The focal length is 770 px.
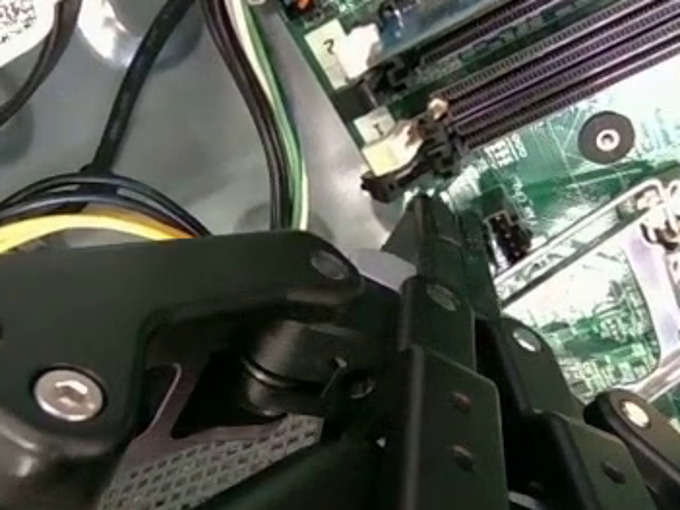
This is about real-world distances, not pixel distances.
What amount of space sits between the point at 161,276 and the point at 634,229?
11.3cm

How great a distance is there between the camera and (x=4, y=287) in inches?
3.19

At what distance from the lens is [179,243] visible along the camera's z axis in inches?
4.05

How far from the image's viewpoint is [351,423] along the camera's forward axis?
0.336ft

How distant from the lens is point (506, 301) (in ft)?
0.61

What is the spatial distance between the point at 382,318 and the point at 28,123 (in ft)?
0.39

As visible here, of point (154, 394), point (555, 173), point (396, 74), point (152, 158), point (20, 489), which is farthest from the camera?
point (152, 158)

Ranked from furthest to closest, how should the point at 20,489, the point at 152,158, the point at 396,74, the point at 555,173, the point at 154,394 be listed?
the point at 152,158 > the point at 555,173 > the point at 396,74 > the point at 154,394 > the point at 20,489

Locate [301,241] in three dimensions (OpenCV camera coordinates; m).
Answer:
(-0.006, -0.002, 0.117)

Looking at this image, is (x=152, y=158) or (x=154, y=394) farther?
(x=152, y=158)

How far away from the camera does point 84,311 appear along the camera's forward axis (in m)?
0.08

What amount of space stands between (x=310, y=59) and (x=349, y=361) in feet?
0.26

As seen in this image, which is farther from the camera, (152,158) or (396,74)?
(152,158)

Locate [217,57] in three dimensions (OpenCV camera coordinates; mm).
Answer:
(-27, -44, 177)

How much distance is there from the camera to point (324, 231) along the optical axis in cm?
19.6

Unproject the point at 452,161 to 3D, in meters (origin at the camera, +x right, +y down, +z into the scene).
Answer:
(0.023, -0.019, 0.158)

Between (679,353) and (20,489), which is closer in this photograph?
(20,489)

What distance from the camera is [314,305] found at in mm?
107

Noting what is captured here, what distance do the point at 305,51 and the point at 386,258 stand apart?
0.178 feet

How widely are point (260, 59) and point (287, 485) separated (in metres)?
0.11

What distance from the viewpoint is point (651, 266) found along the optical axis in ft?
0.56

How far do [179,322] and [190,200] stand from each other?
0.11 meters

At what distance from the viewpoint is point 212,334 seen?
0.324 ft
